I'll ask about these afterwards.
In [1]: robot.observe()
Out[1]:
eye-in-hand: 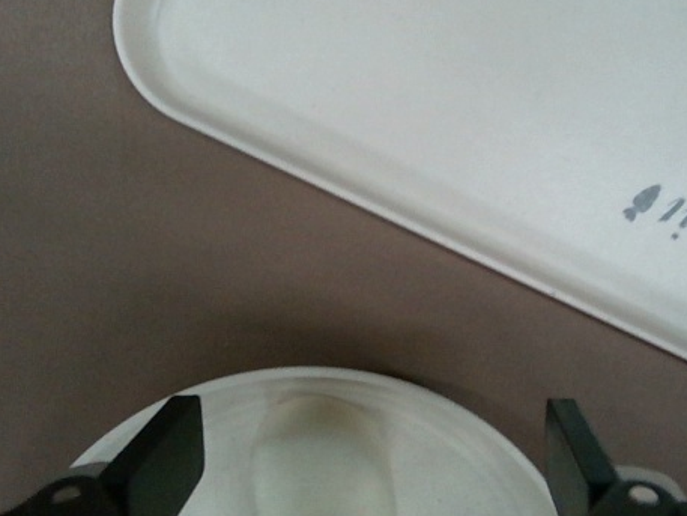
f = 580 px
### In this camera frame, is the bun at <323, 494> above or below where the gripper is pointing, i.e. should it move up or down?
down

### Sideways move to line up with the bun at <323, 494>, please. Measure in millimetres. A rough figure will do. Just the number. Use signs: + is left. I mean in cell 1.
+16

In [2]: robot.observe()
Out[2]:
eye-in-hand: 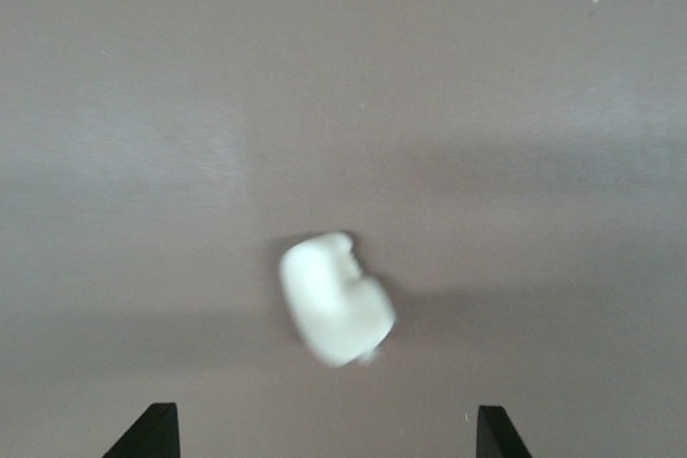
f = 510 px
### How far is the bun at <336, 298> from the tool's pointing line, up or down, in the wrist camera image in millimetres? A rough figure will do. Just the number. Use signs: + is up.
+22

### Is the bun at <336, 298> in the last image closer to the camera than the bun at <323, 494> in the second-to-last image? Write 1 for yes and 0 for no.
0

